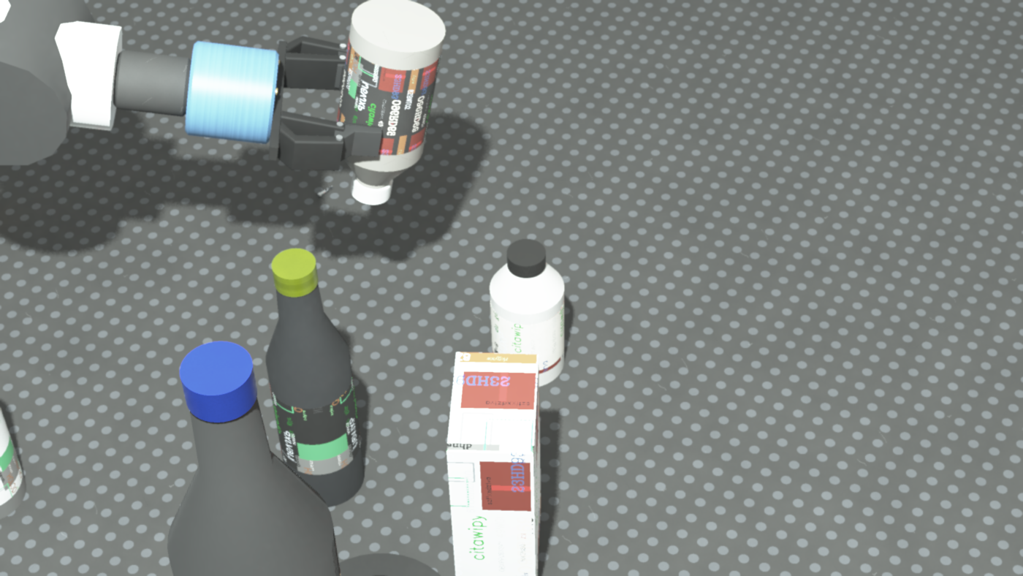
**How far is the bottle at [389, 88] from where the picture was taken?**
1.25 meters

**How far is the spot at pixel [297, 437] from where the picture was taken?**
1.31 meters

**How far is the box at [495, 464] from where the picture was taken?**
1.19 meters

